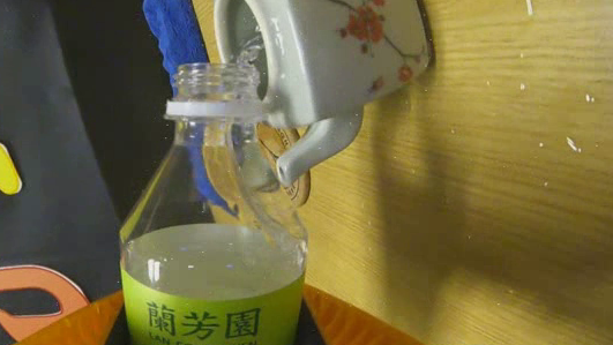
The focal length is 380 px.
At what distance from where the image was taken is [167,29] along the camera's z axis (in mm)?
380

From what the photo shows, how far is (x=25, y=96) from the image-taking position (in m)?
0.446

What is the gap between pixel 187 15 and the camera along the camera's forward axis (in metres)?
0.347

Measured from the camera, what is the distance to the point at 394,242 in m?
0.204

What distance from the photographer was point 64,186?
20.76 inches

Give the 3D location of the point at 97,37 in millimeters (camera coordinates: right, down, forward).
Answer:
(-318, -242, 473)

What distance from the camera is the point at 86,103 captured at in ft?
1.636

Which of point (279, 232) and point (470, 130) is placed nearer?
point (279, 232)

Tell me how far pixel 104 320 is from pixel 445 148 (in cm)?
14.9

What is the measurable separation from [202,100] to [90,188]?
566 millimetres

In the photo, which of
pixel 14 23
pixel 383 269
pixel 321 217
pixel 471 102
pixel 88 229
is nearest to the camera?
pixel 471 102

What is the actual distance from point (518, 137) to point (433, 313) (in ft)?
0.402

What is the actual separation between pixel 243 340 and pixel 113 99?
546 mm

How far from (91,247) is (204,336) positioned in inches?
24.64

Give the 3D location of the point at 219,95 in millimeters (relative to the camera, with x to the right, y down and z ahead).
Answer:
(-24, -24, 98)

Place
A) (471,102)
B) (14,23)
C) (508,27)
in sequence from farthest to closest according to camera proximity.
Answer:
1. (14,23)
2. (471,102)
3. (508,27)

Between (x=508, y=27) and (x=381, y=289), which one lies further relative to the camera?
(x=381, y=289)

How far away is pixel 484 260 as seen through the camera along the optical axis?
0.483 feet

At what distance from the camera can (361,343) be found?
102 mm

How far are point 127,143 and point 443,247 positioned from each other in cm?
53.8

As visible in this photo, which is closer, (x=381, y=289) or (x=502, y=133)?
(x=502, y=133)

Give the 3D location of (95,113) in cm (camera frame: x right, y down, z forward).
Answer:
(-33.4, -10.5, 51.2)

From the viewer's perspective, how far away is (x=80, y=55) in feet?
1.536
